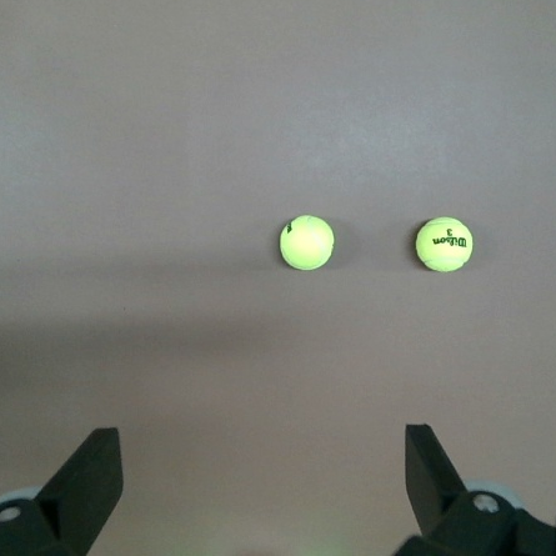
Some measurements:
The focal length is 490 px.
the ball at (307, 236) L-R distance from jaws	30 millimetres right
forward distance from the fingertips along the gripper's pointing direction to the ball at (307, 236)	419 millimetres
Hand cam up/down from the tool axis for the ball at (307, 236)	Up
